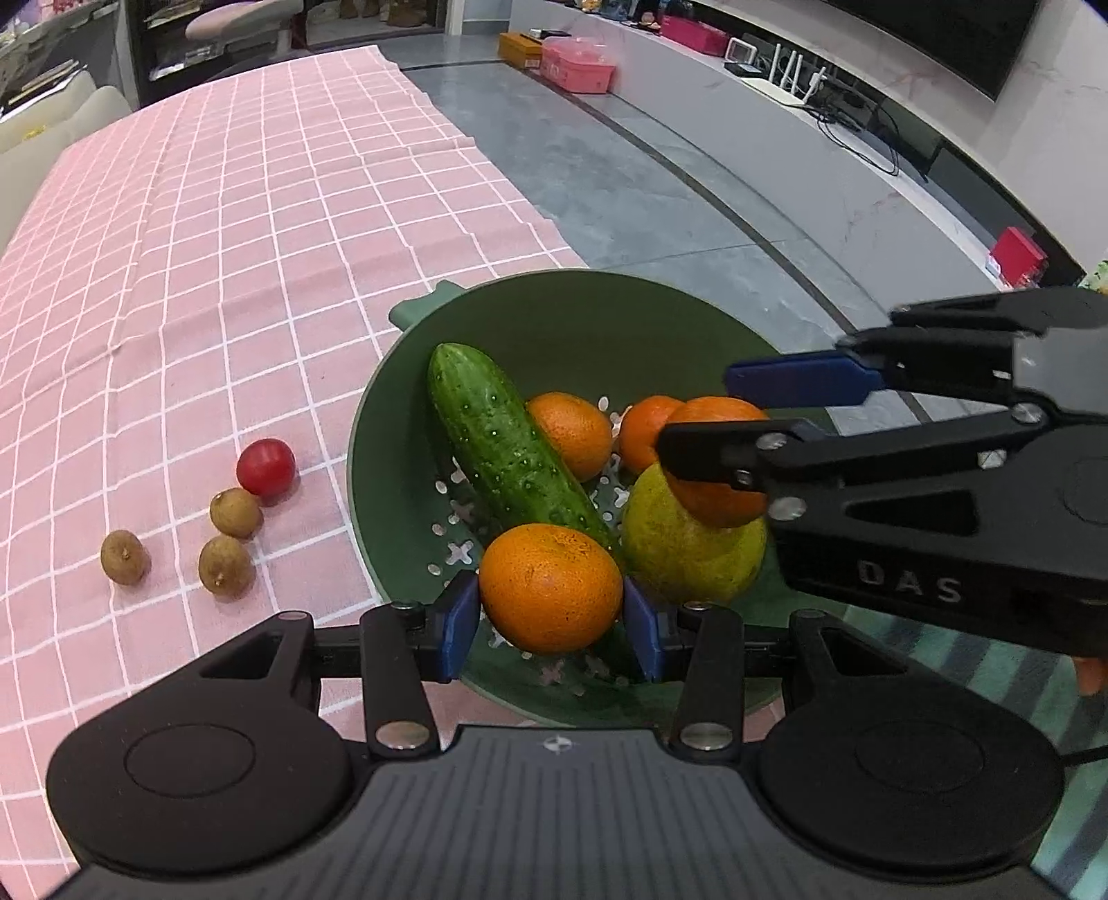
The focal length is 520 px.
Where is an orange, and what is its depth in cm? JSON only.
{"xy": [551, 589], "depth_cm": 13.3}
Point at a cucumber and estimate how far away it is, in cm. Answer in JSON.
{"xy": [506, 444], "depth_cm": 19.4}
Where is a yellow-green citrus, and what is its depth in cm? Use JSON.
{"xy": [686, 561], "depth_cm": 18.8}
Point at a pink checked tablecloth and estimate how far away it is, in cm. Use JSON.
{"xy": [243, 243], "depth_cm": 32.1}
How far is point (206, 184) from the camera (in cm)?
36.5
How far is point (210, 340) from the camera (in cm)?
27.0
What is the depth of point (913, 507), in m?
0.076
